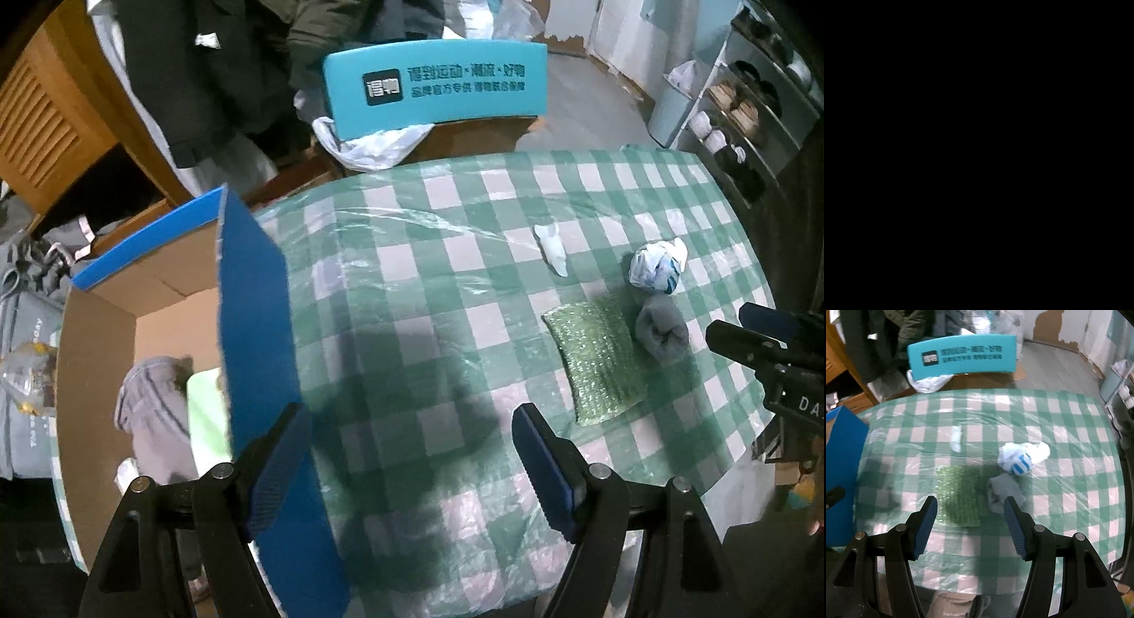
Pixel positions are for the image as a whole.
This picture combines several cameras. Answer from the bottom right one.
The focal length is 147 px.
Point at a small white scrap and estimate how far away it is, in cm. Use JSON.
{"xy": [956, 439], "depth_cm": 27.3}
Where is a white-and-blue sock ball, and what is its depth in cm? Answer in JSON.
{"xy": [1022, 458], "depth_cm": 21.8}
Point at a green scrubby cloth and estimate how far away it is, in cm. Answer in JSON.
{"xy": [962, 497], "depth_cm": 23.6}
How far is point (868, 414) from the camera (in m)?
0.326
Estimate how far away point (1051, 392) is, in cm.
27.7
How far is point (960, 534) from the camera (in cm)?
22.4
